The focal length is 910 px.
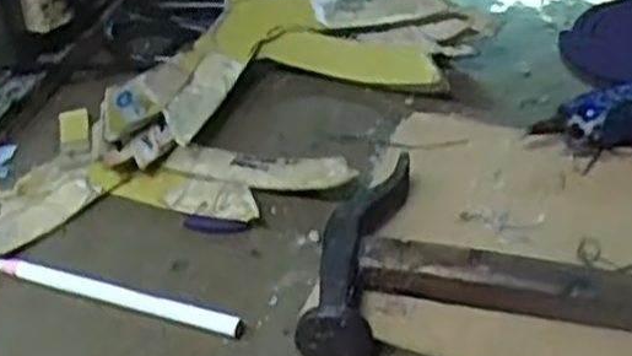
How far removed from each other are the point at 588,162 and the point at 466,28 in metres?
0.118

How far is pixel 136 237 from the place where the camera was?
46.8 centimetres

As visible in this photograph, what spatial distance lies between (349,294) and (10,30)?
296 mm

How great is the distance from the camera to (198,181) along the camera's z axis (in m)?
0.492

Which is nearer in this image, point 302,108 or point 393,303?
point 393,303

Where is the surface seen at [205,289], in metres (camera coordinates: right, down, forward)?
(-0.053, 0.053, 0.435)

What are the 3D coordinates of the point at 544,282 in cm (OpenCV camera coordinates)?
(9.7, 4.5, 39.7)

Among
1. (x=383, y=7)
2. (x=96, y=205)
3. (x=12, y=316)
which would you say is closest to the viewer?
(x=12, y=316)

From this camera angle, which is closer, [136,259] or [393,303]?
[393,303]

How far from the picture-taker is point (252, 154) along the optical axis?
51.4cm

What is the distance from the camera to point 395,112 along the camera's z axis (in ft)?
1.725

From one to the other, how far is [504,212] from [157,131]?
19.6 cm

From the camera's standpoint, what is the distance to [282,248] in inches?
17.84

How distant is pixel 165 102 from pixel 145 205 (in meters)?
0.067

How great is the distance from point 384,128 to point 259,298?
0.139 meters

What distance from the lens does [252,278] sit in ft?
1.433

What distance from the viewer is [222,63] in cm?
55.0

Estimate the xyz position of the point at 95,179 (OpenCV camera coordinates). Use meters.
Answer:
(-0.123, 0.001, 0.500)

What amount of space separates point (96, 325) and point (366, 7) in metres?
0.267

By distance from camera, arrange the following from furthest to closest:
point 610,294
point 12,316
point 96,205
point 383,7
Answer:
point 383,7
point 96,205
point 12,316
point 610,294

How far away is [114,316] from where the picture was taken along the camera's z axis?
42.7cm

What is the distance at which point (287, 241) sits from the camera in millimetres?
456

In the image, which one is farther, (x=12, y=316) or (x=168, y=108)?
(x=168, y=108)
